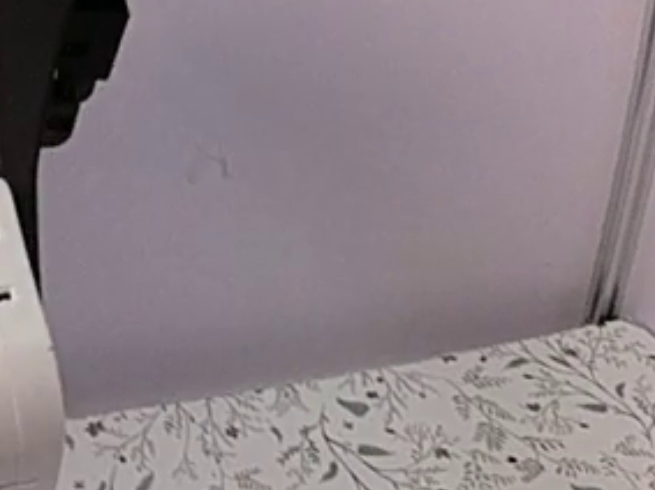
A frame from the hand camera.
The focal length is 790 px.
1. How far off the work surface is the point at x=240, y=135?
approx. 0.228 metres
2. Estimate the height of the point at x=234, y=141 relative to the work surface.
approx. 0.223 metres
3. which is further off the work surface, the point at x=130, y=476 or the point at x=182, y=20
the point at x=182, y=20
